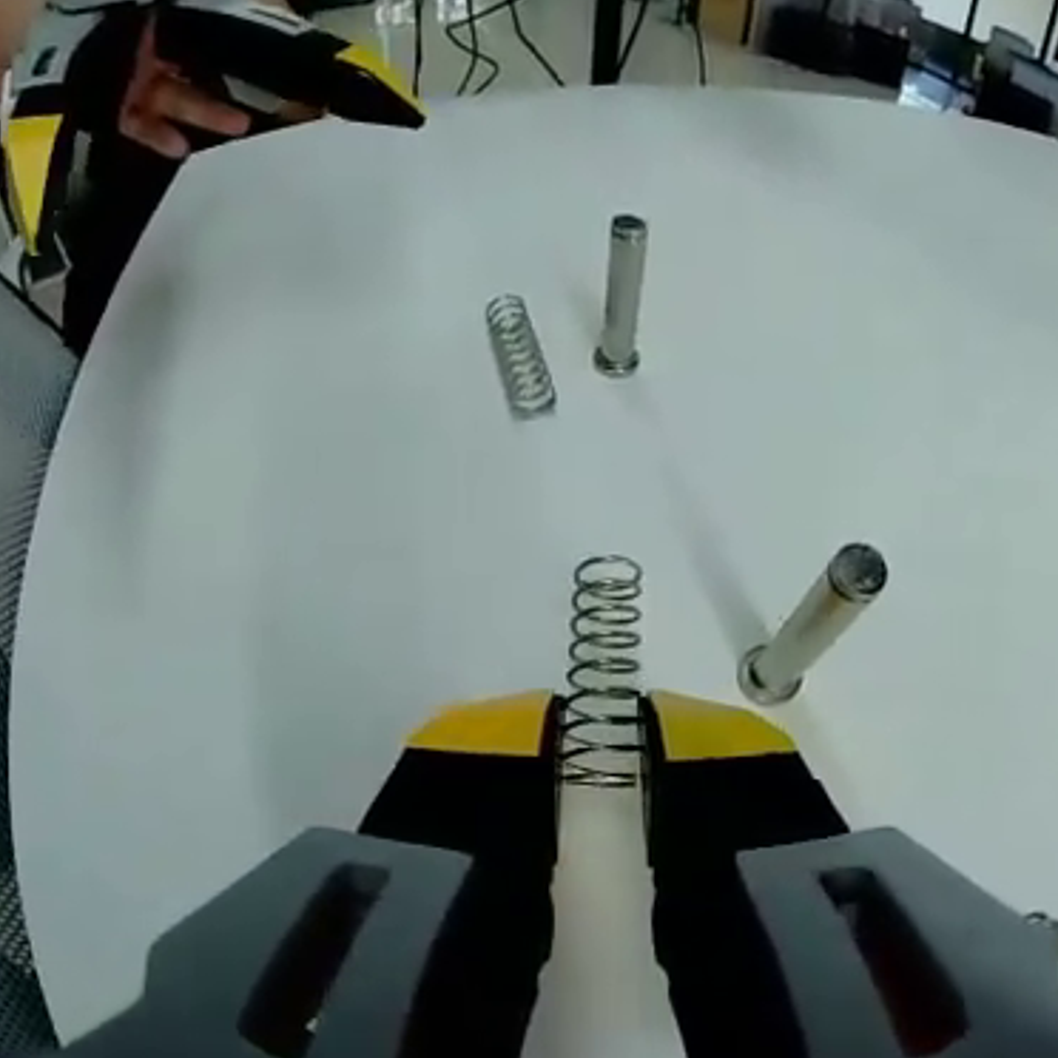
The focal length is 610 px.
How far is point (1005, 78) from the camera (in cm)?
270.7
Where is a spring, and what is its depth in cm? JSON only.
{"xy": [595, 624], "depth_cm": 15.4}
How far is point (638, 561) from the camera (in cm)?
16.8
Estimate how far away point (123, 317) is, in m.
0.249
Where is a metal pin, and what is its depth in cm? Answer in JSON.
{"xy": [615, 356], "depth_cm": 22.5}
